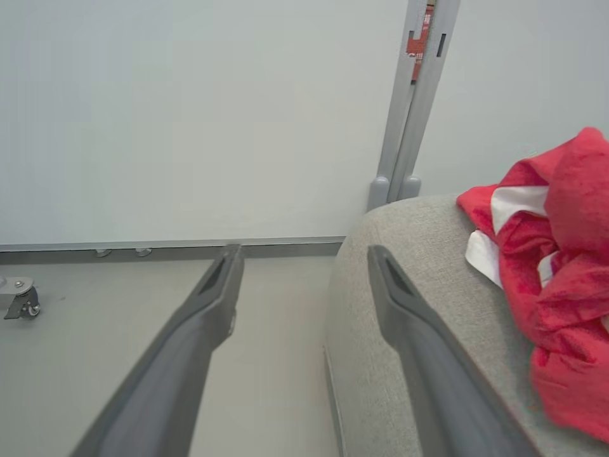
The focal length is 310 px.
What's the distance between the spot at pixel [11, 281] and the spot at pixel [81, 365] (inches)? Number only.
9.4
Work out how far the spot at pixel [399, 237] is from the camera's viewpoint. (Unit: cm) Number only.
34.0
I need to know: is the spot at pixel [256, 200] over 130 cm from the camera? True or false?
False
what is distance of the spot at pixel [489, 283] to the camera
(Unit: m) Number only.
0.261
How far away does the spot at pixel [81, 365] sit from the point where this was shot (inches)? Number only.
21.4
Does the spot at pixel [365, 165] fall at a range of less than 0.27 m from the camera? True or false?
False
